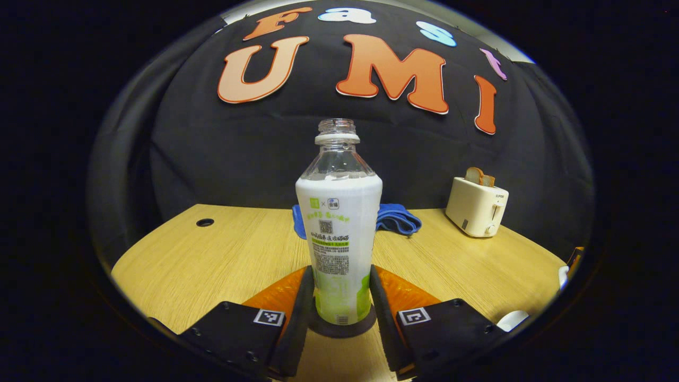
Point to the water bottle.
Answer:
[339,233]

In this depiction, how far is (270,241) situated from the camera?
0.321 meters

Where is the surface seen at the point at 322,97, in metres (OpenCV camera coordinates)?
(-0.042, -0.279, 0.370)

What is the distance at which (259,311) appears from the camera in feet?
0.213

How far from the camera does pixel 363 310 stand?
12.8 cm

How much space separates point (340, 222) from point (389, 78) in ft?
1.526

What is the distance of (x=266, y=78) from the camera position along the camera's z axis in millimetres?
338

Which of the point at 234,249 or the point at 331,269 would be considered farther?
the point at 234,249

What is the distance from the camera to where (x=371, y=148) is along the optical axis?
42.2 cm

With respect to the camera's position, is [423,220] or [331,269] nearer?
[331,269]

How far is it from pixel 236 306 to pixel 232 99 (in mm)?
540

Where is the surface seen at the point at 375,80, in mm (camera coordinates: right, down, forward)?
(98, -340, 349)

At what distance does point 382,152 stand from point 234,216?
0.460 meters

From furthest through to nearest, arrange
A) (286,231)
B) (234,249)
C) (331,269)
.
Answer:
(286,231), (234,249), (331,269)

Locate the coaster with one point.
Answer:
[342,329]

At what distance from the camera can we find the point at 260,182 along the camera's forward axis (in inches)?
17.86

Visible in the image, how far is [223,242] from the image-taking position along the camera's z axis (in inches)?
11.22

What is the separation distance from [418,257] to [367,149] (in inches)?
12.39

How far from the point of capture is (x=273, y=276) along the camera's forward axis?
219mm
